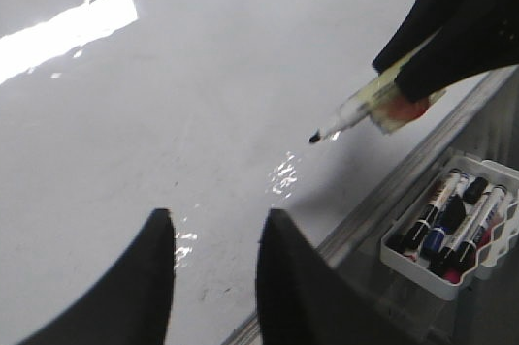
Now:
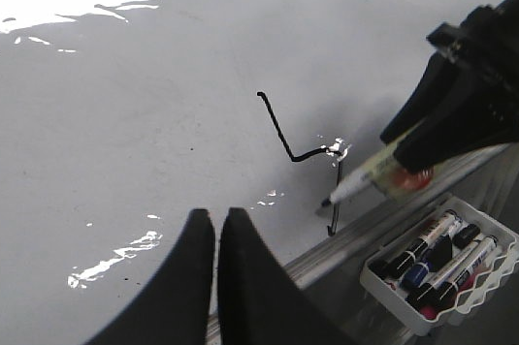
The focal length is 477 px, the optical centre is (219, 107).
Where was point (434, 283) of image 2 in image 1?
[452, 245]
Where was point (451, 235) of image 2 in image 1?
[461, 194]
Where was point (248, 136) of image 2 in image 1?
[229, 156]
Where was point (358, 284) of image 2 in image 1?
[380, 263]
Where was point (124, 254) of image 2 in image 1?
hidden
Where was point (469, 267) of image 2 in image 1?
[483, 223]
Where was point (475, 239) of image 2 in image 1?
[485, 192]
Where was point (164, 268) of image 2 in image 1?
on the gripper
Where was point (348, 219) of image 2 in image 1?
[346, 211]
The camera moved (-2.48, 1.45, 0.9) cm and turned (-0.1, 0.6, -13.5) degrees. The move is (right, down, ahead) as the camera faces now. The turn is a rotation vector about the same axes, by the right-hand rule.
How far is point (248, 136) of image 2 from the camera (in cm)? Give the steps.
Same point in image 1: (229, 156)
Lens distortion: small
Corrected for the turn = (229, 156) rotated by (0.1, -0.6, 13.5) degrees = (212, 156)
Shift in x = 212 - 248 = -36 px
Pixels from centre = 212 - 219 = -7 px
Depth = (focal length * move right - pixels from centre * move ahead) / shift = (477 * (-2.48) - (-7) * 0.9) / (-36) = (-1182.96 - (-6.3)) / (-36) = -1176.66 / (-36) = 32.7 cm
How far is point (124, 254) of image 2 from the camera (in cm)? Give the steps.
Same point in image 1: hidden, so can't triangulate
Depth ~ 26.4 cm
